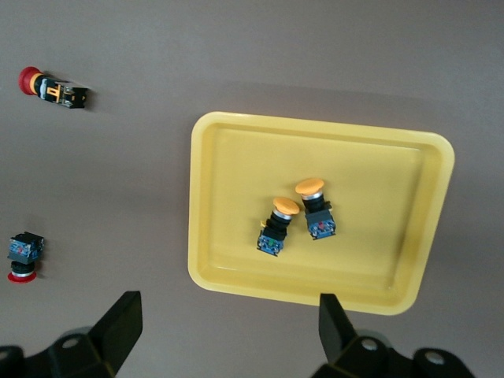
If the image were mirrored left to right before planning, on which side, right or left, would the yellow tray located at <386, 176> appear?
Answer:
left
If the image were flipped top to bottom before planning, on which side, left or right, would the yellow tray located at <386, 176> appear?
Answer:
right
